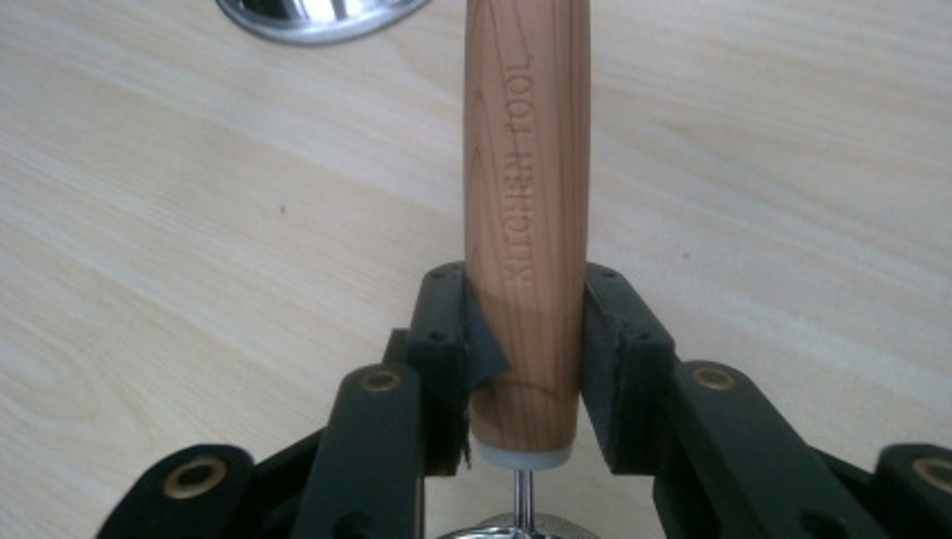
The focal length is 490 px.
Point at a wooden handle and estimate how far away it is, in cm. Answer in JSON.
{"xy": [526, 34], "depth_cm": 8.4}
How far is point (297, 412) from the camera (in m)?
0.180
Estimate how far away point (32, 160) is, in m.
0.235
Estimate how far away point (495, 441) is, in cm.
9.5
